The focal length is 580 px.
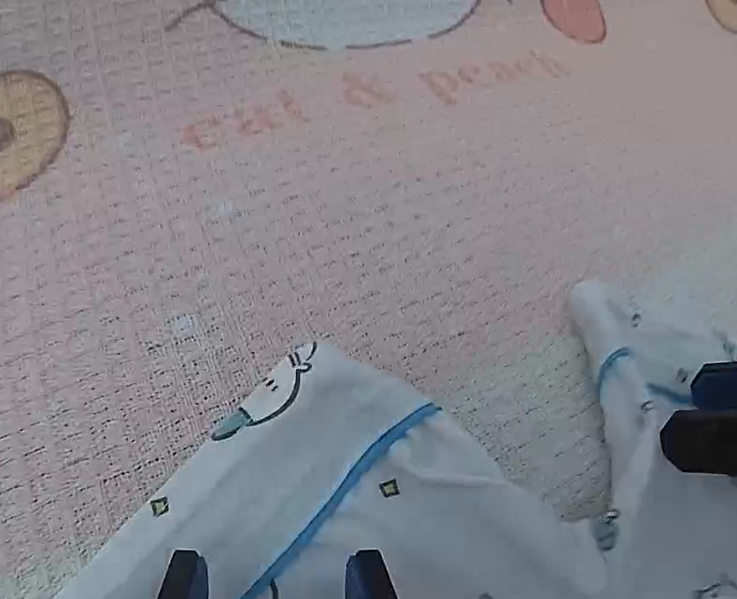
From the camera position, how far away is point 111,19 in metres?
0.215

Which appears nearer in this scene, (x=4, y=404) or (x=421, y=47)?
(x=4, y=404)

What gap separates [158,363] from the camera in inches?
6.25

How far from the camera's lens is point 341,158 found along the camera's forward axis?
0.224 meters

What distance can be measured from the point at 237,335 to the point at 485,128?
153mm

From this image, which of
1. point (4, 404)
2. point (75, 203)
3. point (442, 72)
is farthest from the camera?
point (442, 72)

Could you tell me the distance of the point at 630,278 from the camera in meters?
0.211

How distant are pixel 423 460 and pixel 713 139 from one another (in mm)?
293

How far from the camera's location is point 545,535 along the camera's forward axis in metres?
0.140

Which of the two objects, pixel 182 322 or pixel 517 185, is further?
pixel 517 185

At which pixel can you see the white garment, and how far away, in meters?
(473, 549), 0.135 meters

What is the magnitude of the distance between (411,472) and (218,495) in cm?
4.9

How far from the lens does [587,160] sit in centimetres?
25.3

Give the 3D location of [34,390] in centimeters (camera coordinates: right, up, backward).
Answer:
(-9.7, -2.3, -14.8)

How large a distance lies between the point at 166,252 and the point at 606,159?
0.202 m

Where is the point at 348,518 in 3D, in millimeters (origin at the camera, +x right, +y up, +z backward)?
(-4, -53, -134)

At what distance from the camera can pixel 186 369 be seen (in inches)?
6.25

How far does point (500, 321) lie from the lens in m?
0.186
